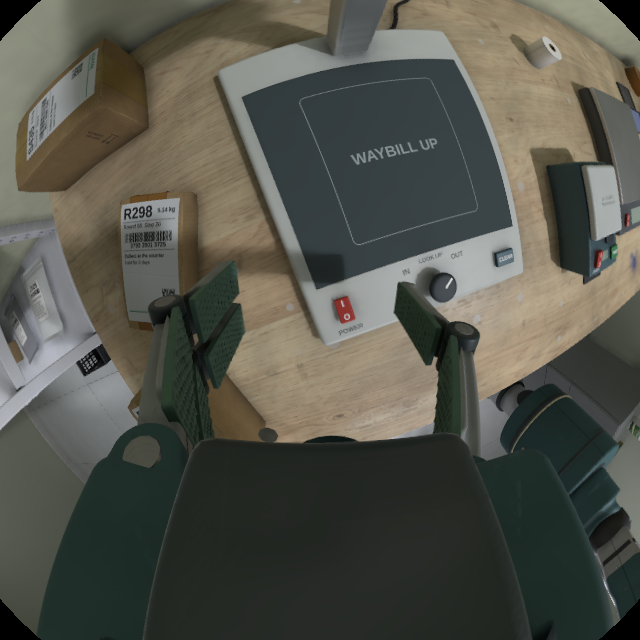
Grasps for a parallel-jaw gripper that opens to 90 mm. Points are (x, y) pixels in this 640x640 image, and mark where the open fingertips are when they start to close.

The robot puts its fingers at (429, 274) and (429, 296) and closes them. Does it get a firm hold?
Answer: No

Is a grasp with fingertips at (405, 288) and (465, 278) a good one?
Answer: Yes

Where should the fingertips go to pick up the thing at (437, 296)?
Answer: [[426, 306], [447, 262]]

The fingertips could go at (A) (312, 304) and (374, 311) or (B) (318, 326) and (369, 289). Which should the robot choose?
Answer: B

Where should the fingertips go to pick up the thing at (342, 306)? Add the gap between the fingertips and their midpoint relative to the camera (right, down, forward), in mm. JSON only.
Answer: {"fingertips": [[328, 316], [360, 300]], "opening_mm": 37, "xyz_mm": [25, -12, 260]}

